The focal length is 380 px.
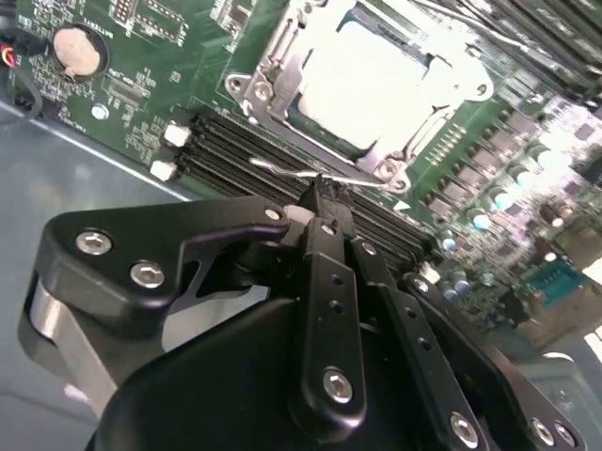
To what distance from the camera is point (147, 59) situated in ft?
0.546

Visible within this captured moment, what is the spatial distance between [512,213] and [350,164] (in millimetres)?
89

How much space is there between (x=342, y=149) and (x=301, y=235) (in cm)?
7.5

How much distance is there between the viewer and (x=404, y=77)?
0.511ft

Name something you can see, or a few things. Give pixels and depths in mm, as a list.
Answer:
- thin locking lever [283, 171]: 190 mm
- lowered cpu cover [274, 79]: 163 mm

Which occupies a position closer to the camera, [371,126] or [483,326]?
[371,126]

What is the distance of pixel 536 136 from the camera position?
0.564 ft

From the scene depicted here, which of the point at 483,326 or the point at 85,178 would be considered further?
the point at 483,326

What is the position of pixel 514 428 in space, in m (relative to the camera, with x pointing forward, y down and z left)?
(0.078, 0.043, -0.046)

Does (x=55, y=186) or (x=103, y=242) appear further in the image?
(x=55, y=186)

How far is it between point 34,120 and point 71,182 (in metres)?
0.036

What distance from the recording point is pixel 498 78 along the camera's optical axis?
6.27 inches

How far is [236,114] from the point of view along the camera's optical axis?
0.580 feet

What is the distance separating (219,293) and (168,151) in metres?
0.094

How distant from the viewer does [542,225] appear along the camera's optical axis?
0.197m

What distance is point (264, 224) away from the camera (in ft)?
0.343

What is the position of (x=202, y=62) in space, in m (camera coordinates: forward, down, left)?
(0.165, -0.072, 0.043)

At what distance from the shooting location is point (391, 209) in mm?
199
